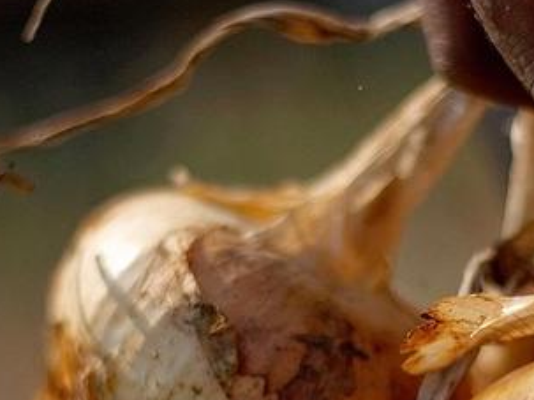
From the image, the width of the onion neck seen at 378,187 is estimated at 19 mm.
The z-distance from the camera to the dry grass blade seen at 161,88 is 493 mm.
